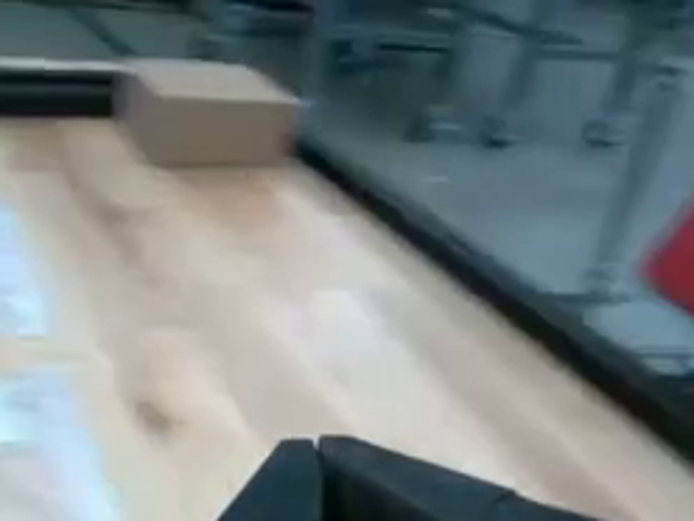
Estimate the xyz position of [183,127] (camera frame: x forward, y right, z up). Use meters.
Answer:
(0.648, -0.119, 0.095)

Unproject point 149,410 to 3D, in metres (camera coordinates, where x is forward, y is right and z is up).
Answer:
(0.370, -0.083, -0.063)

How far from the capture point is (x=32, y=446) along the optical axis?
333 millimetres

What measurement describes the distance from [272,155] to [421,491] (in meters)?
0.617

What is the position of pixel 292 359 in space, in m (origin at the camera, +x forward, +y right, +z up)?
(0.432, -0.027, -0.048)

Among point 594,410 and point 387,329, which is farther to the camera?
point 387,329

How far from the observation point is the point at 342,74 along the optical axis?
4015mm

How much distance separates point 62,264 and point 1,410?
0.136 m

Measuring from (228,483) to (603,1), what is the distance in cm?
421.5

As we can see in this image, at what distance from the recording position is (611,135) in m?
3.909

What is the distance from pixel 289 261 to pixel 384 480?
0.447 metres

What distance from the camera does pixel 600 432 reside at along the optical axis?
0.431 metres

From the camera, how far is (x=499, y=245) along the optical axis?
8.590ft

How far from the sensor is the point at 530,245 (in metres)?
2.663

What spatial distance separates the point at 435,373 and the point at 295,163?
284 mm

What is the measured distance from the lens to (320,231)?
58.5cm

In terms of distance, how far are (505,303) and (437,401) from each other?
0.120 m

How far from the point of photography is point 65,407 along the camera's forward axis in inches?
14.15

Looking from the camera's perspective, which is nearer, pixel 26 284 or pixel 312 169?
pixel 26 284

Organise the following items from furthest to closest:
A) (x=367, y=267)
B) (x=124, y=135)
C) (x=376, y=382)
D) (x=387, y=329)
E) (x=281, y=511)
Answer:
(x=124, y=135), (x=367, y=267), (x=387, y=329), (x=376, y=382), (x=281, y=511)

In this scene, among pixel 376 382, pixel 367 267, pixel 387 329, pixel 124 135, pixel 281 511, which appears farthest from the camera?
pixel 124 135

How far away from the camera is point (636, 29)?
388.9cm
